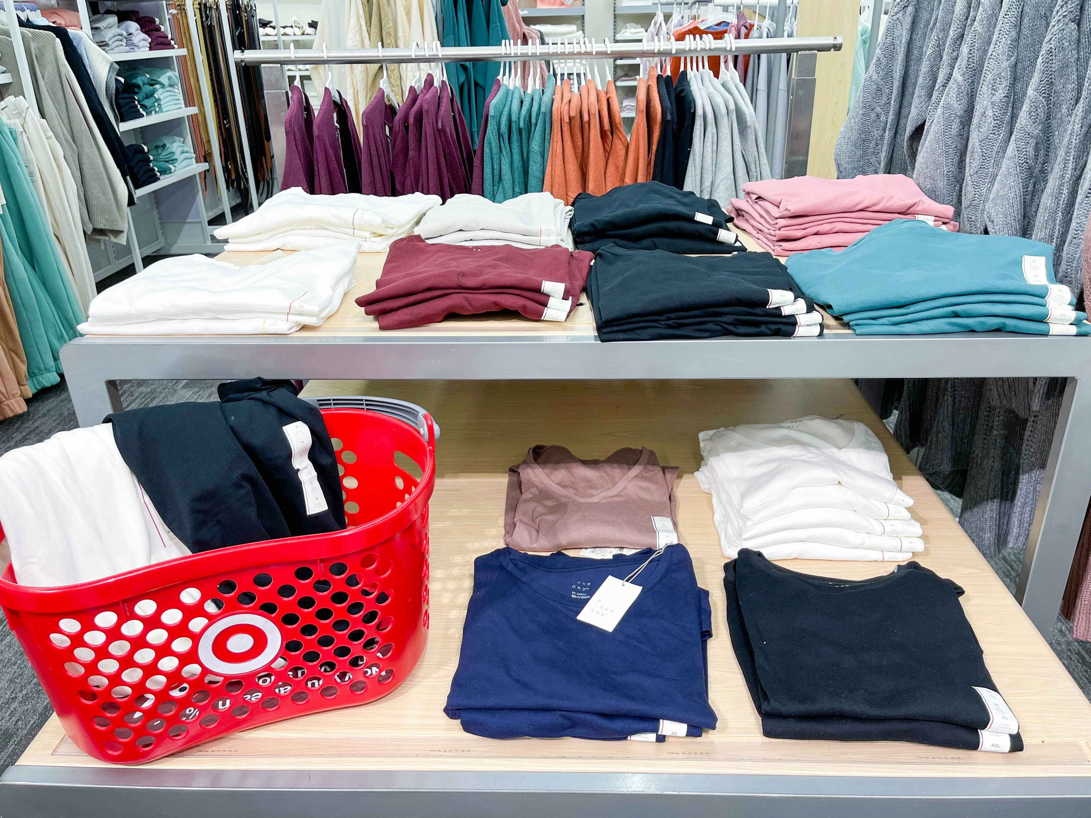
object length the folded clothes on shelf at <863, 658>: 0.32 m
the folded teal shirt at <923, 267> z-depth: 1.15 m
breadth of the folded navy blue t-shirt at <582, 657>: 0.26 m
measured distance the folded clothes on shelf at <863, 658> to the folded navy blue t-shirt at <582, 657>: 0.29 m
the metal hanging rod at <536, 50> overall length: 1.04 m
